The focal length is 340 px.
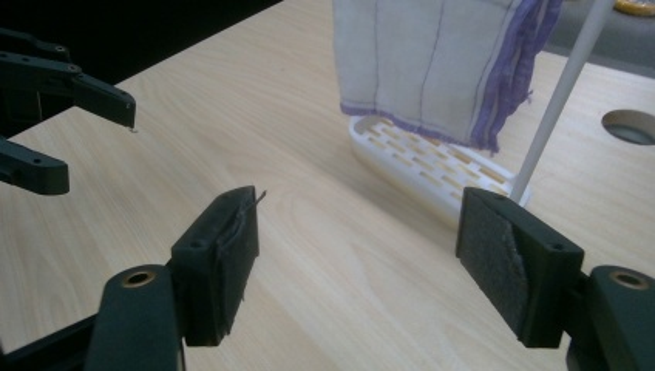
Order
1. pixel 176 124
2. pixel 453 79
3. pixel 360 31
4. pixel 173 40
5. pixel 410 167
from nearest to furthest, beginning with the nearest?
pixel 453 79, pixel 360 31, pixel 410 167, pixel 176 124, pixel 173 40

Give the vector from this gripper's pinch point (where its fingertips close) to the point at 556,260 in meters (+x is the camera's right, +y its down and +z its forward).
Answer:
(0.036, 0.008, -0.047)

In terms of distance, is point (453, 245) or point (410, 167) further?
point (410, 167)

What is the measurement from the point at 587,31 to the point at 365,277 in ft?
0.609

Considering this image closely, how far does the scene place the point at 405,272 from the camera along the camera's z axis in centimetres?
24.0

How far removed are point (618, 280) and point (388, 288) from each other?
0.593ft

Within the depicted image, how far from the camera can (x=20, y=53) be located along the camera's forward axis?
0.219 metres

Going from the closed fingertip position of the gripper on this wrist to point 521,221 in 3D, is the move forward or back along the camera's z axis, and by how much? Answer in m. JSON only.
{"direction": "back", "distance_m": 0.036}

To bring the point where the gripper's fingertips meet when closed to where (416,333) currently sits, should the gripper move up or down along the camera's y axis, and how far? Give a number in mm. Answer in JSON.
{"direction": "down", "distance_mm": 87}

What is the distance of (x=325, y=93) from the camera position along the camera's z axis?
0.399 metres

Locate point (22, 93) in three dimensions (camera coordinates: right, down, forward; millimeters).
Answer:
(-199, -60, 218)

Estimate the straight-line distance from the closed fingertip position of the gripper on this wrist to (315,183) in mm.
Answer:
197

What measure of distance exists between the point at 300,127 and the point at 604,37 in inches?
69.74

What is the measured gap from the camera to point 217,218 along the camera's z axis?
79mm

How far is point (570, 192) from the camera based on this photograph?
26.3cm

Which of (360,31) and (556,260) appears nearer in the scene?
(556,260)

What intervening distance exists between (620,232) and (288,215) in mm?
247

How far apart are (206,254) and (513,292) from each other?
0.068m

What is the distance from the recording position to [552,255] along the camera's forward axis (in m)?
0.065

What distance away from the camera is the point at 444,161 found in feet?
0.941

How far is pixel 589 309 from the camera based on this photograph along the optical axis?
0.062 metres

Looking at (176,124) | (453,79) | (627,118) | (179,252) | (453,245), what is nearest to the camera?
(179,252)

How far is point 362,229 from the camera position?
0.269 meters

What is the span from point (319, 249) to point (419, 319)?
0.289ft

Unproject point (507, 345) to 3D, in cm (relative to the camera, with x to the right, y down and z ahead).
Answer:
(10.8, 9.6, 20.0)

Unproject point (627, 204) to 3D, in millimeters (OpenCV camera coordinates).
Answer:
(225, 15, 249)

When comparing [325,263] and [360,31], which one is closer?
[360,31]
